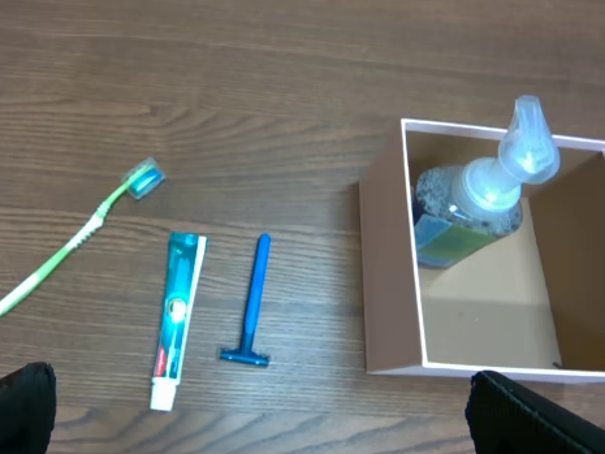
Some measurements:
Which way do you tap the bottle @ (x=466, y=195), right or left in this view, to close the gap between it and the toothpaste tube?
Left.

If a strip of tape covers one side edge of the picture far enough to hide the bottle @ (x=466, y=195) but not the toothpaste tube, which edge is it on: left or right?
Right.

